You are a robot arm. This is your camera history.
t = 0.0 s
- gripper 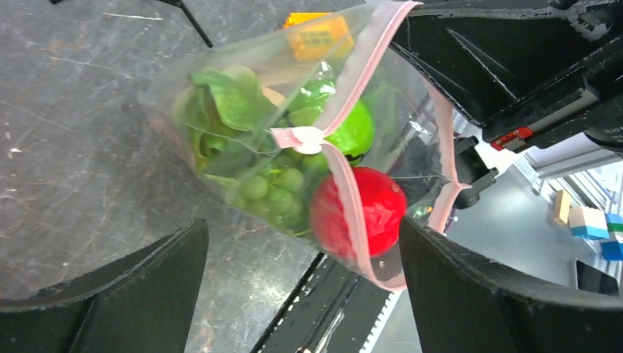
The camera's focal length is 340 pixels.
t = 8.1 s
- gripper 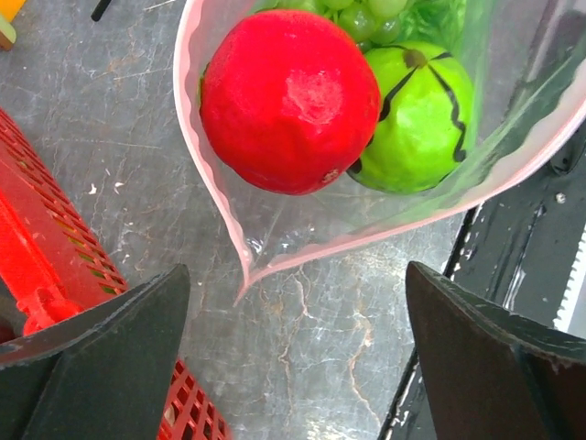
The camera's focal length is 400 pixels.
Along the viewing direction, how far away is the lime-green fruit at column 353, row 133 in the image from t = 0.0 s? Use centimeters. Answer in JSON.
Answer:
{"value_cm": 25.4}
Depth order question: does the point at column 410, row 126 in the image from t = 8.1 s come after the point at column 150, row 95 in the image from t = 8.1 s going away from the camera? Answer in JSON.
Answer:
{"value": false}
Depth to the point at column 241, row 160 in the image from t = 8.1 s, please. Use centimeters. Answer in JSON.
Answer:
{"value_cm": 15.2}
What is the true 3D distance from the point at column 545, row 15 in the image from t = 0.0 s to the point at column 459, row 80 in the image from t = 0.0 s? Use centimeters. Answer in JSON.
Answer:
{"value_cm": 4.8}
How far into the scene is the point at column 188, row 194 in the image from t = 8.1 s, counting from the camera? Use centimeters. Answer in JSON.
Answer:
{"value_cm": 39.7}
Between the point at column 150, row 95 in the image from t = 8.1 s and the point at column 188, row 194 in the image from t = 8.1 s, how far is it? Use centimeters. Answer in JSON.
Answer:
{"value_cm": 11.6}
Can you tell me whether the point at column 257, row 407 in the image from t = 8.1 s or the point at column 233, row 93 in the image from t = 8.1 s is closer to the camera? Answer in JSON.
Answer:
{"value": "point at column 233, row 93 in the image from t = 8.1 s"}
